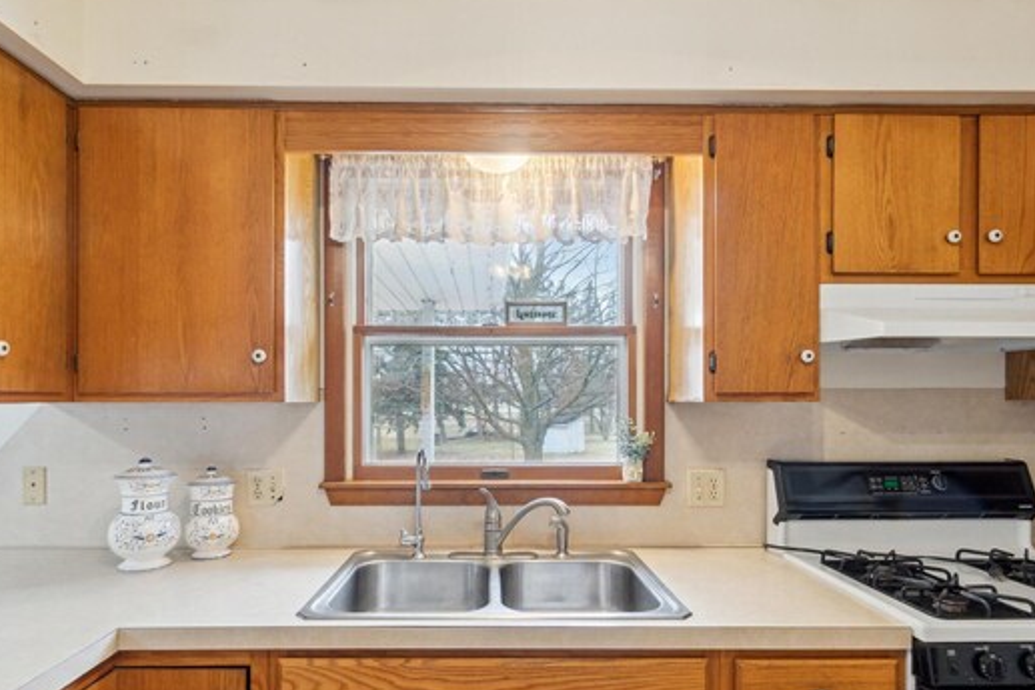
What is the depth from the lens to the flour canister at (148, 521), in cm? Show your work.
Edges: (145, 457), (144, 571)
Physical size across the line of sight ≈ 31.3 cm
Apparent size = √((145 − 144)² + (571 − 457)²) = 114 px
Focal length ≈ 620 px
Depth = focal length × physical size / apparent size = 620 × 31.3 / 114 = 170.2 cm
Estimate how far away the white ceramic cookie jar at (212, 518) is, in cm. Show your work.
Edges: (212, 465), (212, 559)
Physical size across the line of sight ≈ 26.9 cm
Apparent size = 559 − 465 = 94 px
Depth = focal length × physical size / apparent size = 620 × 26.9 / 94 = 177.4 cm
